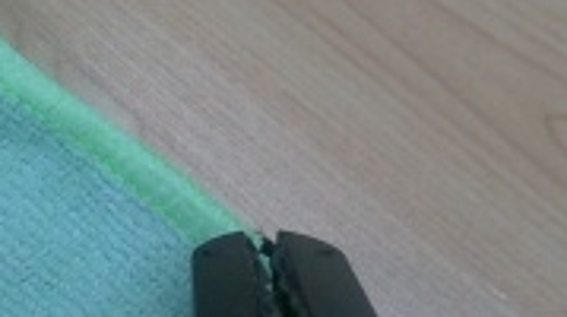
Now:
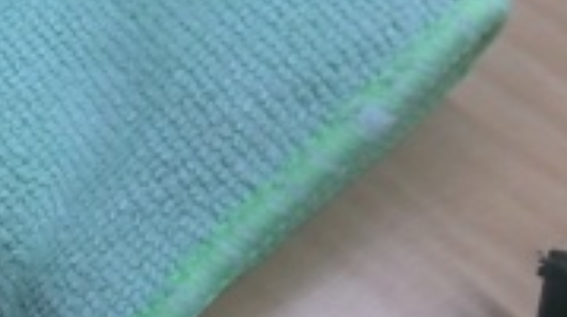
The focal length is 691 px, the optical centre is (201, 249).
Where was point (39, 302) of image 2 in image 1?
out of view
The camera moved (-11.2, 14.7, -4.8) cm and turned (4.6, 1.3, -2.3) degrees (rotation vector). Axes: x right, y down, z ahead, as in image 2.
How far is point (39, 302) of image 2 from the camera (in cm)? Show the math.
In image 1: out of view, so can't triangulate
Estimated depth ≈ 9.0 cm
